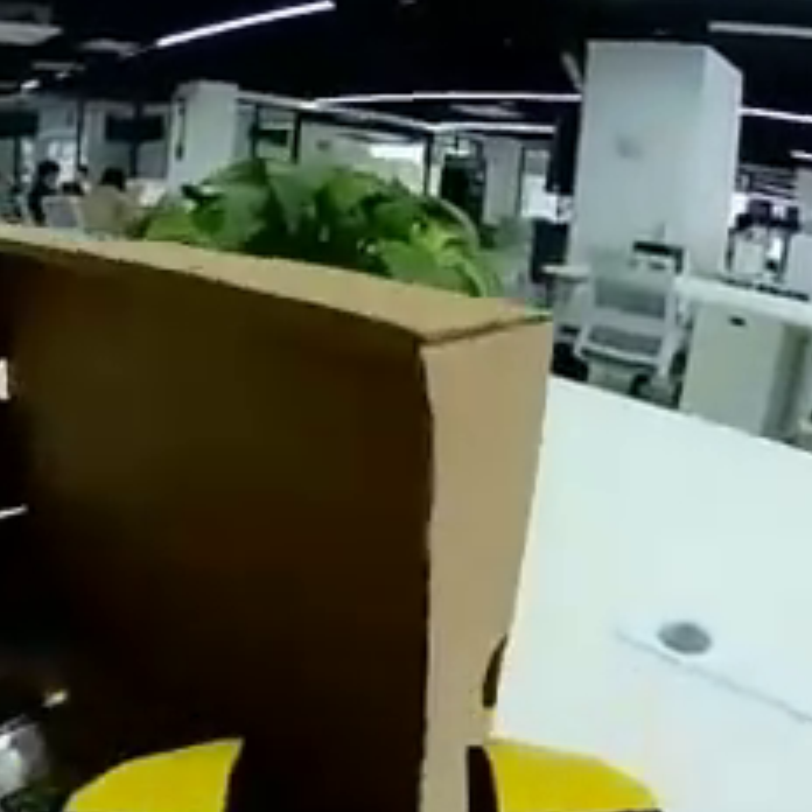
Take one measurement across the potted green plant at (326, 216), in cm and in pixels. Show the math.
Real size ≈ 29.8 cm
Opposite edges: (186, 193), (480, 242)
Size in pixels = √((480 − 186)² + (242 − 193)²) = 298 px
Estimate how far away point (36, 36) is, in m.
5.102
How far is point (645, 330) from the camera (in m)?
3.124
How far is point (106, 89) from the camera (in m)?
5.661
